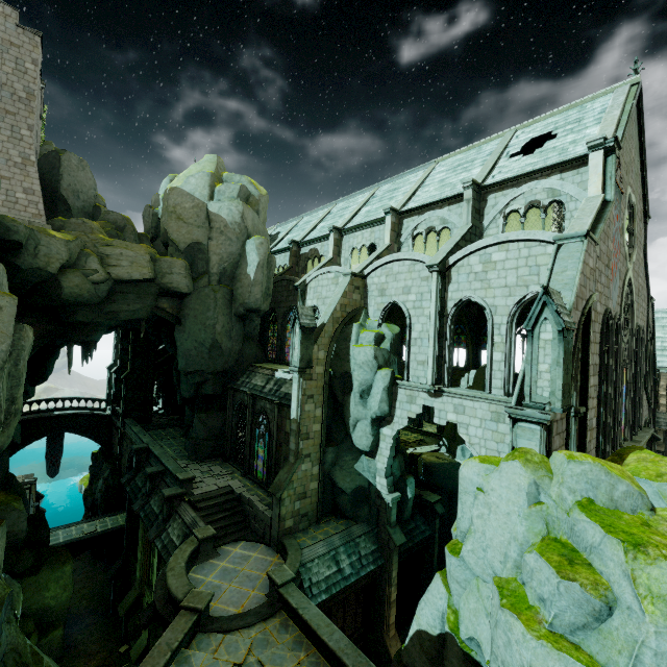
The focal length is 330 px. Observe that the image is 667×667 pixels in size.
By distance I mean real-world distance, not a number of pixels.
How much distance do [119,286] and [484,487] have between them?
22.8 meters

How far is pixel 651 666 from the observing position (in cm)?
580

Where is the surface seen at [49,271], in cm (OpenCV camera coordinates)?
(-1384, -302, 1625)

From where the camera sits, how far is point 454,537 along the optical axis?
10859 mm

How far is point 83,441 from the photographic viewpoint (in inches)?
2852

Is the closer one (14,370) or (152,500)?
(14,370)

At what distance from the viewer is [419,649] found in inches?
417

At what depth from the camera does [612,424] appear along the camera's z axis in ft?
54.0

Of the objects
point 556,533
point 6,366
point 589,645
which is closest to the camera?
point 589,645

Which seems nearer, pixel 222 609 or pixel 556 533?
pixel 556 533

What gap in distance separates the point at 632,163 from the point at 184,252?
1108 inches

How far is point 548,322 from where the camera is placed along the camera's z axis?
30.9 ft

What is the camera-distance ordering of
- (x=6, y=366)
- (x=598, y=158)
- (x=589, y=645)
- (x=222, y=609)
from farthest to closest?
(x=598, y=158) > (x=222, y=609) > (x=6, y=366) > (x=589, y=645)

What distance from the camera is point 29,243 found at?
15.1m

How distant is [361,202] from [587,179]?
18157mm

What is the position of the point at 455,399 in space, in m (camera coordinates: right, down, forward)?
(5.91, 3.19, 16.09)

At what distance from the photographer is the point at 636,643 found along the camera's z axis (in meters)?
5.96

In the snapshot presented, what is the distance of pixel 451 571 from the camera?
10148 millimetres

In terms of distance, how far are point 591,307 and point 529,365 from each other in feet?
17.5

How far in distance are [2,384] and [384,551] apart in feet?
61.9

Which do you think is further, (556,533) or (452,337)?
(452,337)

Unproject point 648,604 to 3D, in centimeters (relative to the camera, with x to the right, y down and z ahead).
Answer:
(570, 491, 603)

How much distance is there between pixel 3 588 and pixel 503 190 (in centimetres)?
2510
